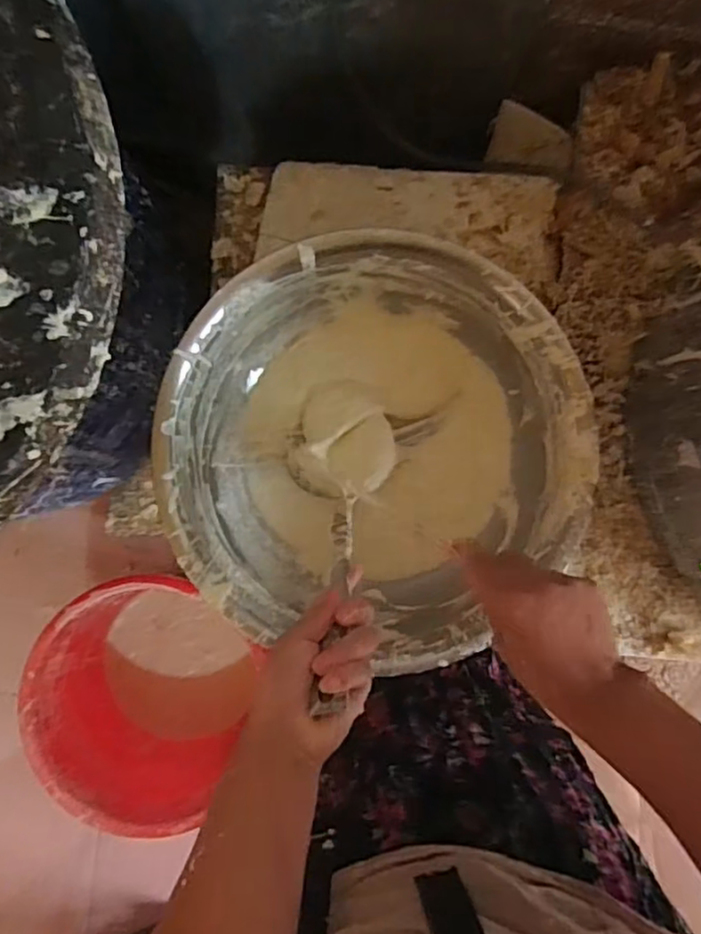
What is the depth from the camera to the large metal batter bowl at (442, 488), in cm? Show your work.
Edges: (151, 450), (599, 450)
Actual size across the view ~ 43.9 cm
Size in pixels = 599 - 151 = 448 px
Focal length ~ 650 px
Distance from the camera = focal length * actual size / size in pixels = 650 * 43.9 / 448 = 63.7 cm
